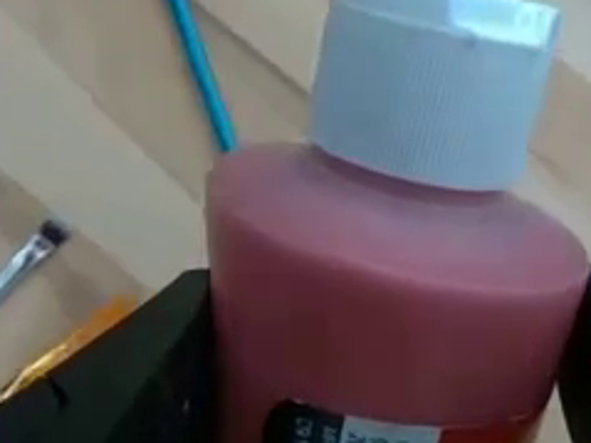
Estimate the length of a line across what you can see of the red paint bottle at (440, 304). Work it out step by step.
True size ≈ 4.1 cm
Opposite edges: (211, 289), (576, 314)
Size in the image = √((576 − 211)² + (314 − 289)²) = 366 px
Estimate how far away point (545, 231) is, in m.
0.09
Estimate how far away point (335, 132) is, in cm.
9.2
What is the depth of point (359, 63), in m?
0.09
